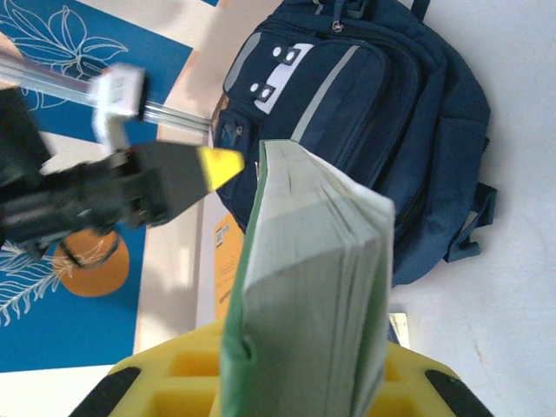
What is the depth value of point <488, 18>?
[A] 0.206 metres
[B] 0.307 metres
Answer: B
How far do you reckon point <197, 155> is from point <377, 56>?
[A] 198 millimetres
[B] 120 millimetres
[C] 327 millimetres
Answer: A
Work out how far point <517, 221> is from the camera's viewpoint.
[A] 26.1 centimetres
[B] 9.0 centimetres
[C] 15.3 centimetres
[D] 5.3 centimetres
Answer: A
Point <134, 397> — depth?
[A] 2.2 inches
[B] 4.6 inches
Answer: A
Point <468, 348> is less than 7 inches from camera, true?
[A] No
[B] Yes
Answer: A
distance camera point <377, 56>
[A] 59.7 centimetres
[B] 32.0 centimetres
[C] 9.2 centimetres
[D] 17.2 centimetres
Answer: B
